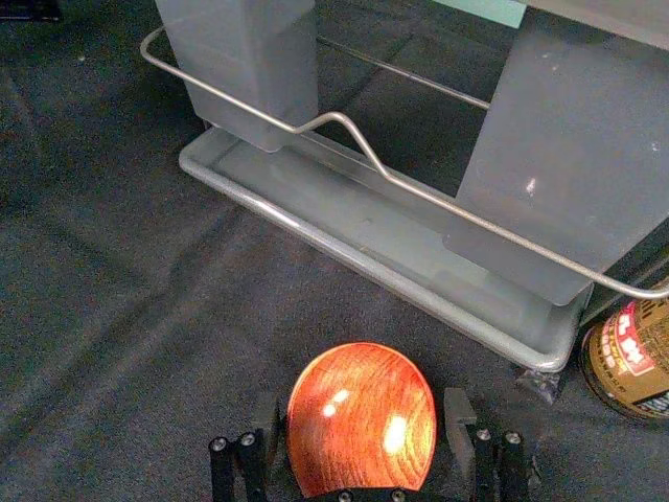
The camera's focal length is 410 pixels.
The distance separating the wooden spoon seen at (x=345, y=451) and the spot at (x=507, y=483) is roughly 6.5 cm.
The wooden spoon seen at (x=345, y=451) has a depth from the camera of 16.1 cm.
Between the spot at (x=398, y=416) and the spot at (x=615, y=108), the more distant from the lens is the spot at (x=398, y=416).
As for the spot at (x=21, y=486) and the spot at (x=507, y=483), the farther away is the spot at (x=21, y=486).
